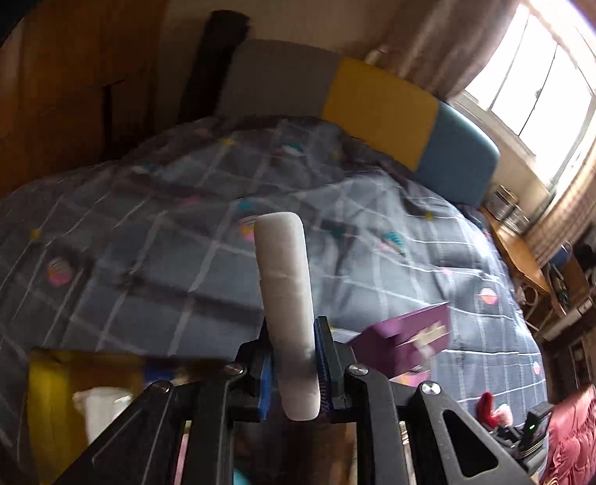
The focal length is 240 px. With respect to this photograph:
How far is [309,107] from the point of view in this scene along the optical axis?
733 mm

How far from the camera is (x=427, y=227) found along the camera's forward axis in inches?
24.59

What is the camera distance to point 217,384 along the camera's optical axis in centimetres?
6.1

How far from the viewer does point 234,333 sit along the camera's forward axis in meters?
0.290

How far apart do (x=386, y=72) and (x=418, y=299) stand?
77.5 cm

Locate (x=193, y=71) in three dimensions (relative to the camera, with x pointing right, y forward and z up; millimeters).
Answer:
(-412, 721, 694)

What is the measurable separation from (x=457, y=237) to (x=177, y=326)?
70.5 cm

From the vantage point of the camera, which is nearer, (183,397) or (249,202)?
(183,397)

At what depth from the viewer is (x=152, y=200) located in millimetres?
406

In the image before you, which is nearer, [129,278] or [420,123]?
[129,278]

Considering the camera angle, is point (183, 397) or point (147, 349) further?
point (147, 349)

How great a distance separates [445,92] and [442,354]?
960 millimetres

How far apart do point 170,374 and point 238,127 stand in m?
0.658

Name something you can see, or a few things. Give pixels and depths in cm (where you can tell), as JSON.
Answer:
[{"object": "red sock", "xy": [487, 403]}, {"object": "yellow container", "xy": [53, 405]}, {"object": "white sponge", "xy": [287, 299], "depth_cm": 9.0}]

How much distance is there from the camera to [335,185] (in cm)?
51.6

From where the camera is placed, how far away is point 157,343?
0.822 feet

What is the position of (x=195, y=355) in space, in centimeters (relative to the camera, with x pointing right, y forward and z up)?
(-12.8, 25.6, -13.9)

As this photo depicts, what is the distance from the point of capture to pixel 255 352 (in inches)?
3.27
